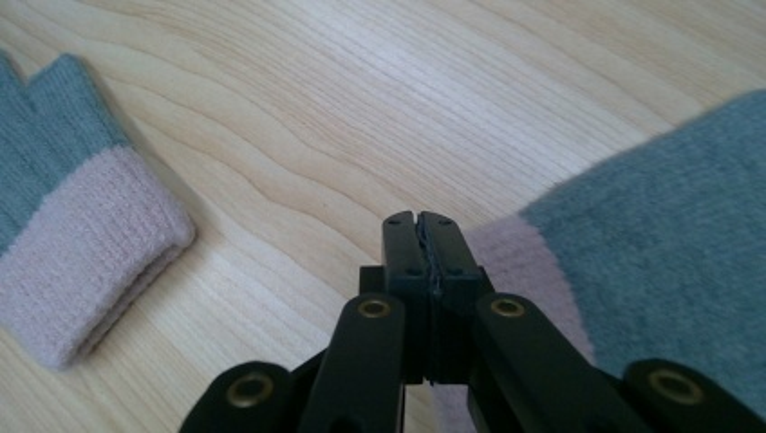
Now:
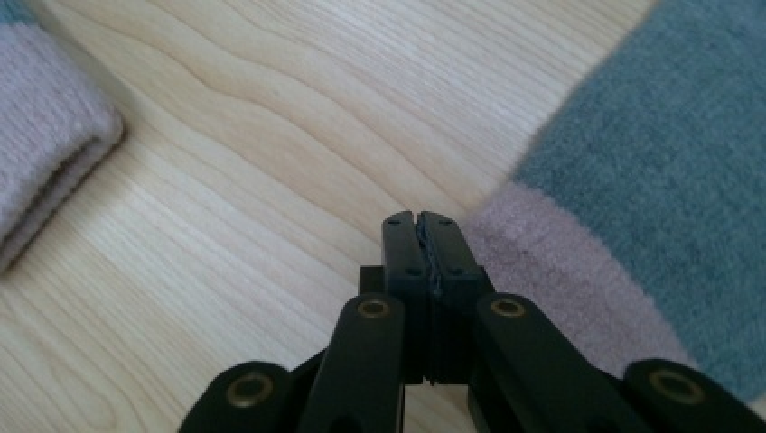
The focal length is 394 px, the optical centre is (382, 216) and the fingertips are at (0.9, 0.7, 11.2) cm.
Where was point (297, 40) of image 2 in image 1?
[343, 160]
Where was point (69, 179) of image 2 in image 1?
[148, 277]
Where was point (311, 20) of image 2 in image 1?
[356, 143]
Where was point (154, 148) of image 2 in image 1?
[218, 250]
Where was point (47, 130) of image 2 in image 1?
[138, 241]
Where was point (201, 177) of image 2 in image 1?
[259, 277]
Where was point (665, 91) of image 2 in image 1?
[669, 190]
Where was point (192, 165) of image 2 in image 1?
[251, 266]
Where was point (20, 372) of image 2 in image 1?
out of view
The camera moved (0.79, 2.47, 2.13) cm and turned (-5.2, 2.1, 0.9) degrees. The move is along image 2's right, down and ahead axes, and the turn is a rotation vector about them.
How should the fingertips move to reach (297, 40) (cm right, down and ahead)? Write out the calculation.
Same point in image 1: (343, 160)
Lens distortion: small
Corrected for the turn = (343, 160) rotated by (5.2, -2.1, -0.9) degrees = (326, 123)
Shift in y = 123 - 40 = 83 px
Pixels from centre = 123 - 216 = -93 px
Depth = (focal length * move down - pixels from centre * move ahead) / shift = (394 * 2.47 - (-93) * 2.13) / 83 = (973.18 - (-198.09)) / 83 = 1171.27 / 83 = 14.1 cm
Right of the camera = (x - centre x) * depth / focal length = (297 - 382) * 14.1 / 394 = -3.0 cm
Down from the camera = (y - centre y) * depth / focal length = (40 - 216) * 14.1 / 394 = -6.3 cm
From the fingertips = (right, down, depth) - fingertips = (-3.0, -6.3, 14.1) - (0.9, 0.7, 11.2) = (-3.9, -7.0, 2.9) cm
Would the fingertips close on that exact spot? no
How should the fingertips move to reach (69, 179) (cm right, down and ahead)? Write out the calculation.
Same point in image 1: (148, 277)
Lens distortion: small
Corrected for the turn = (148, 277) rotated by (5.2, -2.1, -0.9) degrees = (131, 246)
Shift in y = 246 - 179 = 67 px
Pixels from centre = 246 - 216 = 30 px
Depth = (focal length * move down - pixels from centre * move ahead) / shift = (394 * 2.47 - 30 * 2.13) / 67 = (973.18 - 63.9) / 67 = 909.28 / 67 = 13.6 cm
Right of the camera = (x - centre x) * depth / focal length = (69 - 382) * 13.6 / 394 = -10.8 cm
Down from the camera = (y - centre y) * depth / focal length = (179 - 216) * 13.6 / 394 = -1.3 cm
From the fingertips = (right, down, depth) - fingertips = (-10.8, -1.3, 13.6) - (0.9, 0.7, 11.2) = (-11.7, -2.0, 2.4) cm
Would the fingertips close on that exact spot? no
